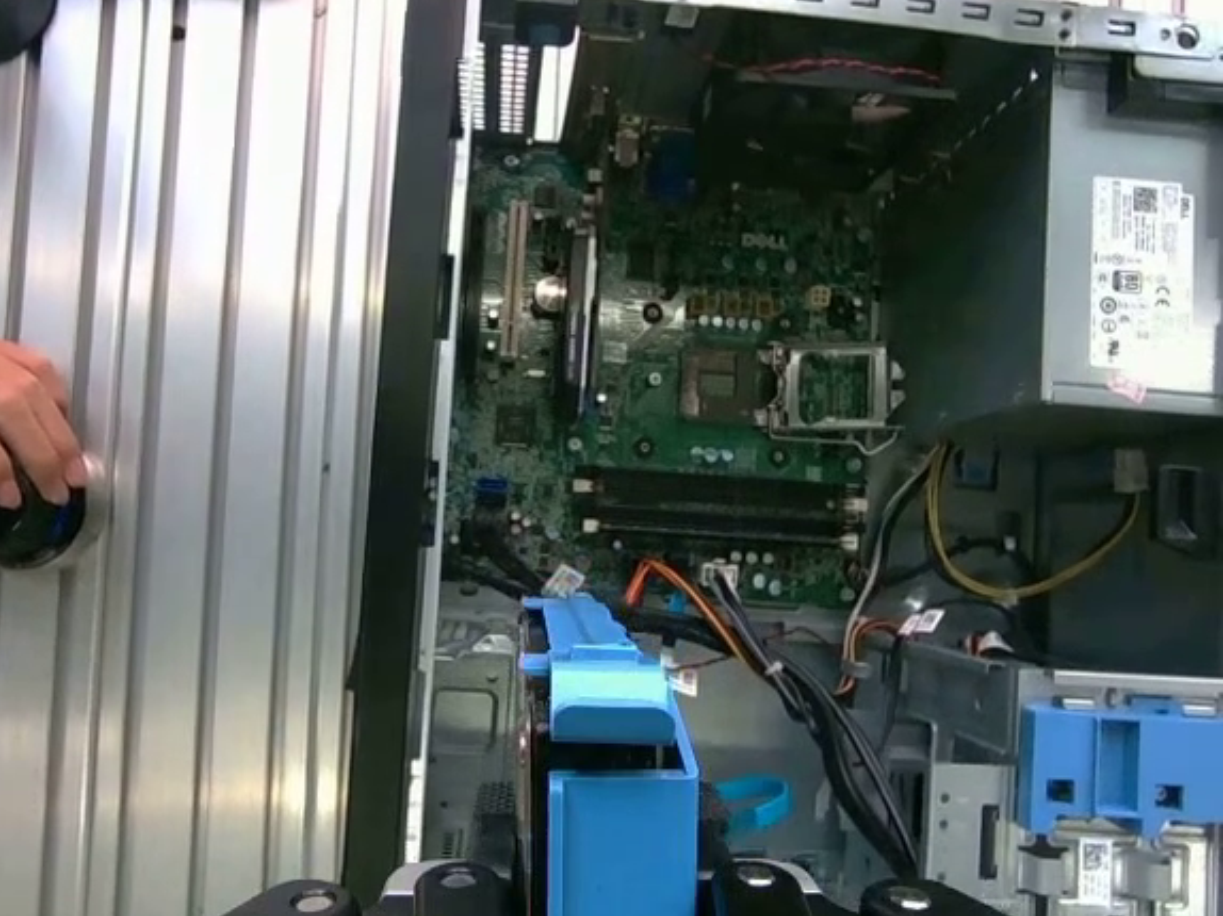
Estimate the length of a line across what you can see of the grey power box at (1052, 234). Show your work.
Real size ≈ 14.2 cm
Edge pixels: (1052, 60), (1052, 407)
Size in the image = 407 − 60 = 347 px
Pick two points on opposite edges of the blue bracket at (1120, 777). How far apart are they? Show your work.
Real size ≈ 4.3 cm
Edge pixels: (1120, 708), (1120, 823)
Size in the image = 823 − 708 = 115 px
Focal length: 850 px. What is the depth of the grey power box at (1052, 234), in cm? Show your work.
Distance = focal length × real size / size in the image = 850 × 14.2 / 347 = 34.8 cm
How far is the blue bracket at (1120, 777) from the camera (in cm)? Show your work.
Distance = focal length × real size / size in the image = 850 × 4.3 / 115 = 31.8 cm
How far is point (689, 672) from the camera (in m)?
0.418
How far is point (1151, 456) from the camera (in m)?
0.391
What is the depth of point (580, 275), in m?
0.398
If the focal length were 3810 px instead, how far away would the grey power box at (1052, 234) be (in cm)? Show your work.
Distance = focal length × real size / size in the image = 3810 × 14.2 / 347 = 155.9 cm
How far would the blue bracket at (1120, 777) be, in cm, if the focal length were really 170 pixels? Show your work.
Distance = focal length × real size / size in the image = 170 × 4.3 / 115 = 6.4 cm
